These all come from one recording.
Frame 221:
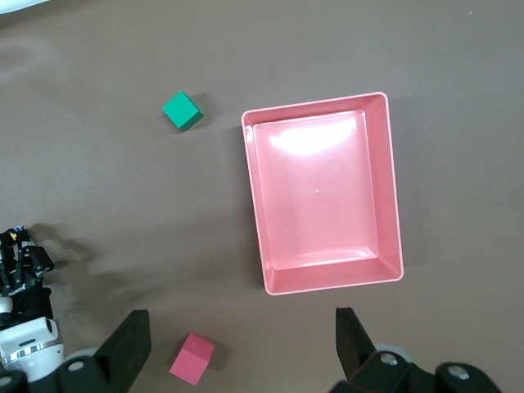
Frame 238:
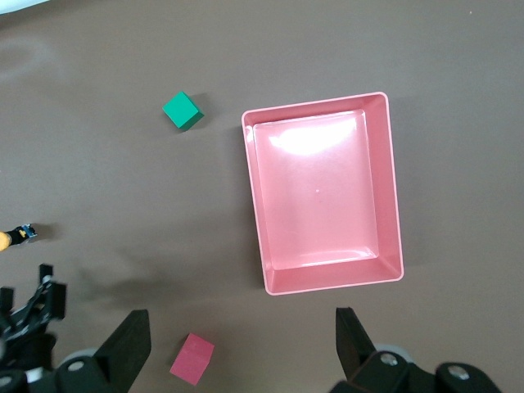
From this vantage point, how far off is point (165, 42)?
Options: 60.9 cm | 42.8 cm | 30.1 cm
60.9 cm
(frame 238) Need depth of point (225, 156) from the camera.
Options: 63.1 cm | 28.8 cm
63.1 cm
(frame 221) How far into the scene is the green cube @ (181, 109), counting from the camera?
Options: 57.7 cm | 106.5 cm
57.7 cm
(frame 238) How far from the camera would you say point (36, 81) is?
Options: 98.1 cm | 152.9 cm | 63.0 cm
63.0 cm
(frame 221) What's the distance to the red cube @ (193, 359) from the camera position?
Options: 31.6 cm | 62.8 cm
62.8 cm
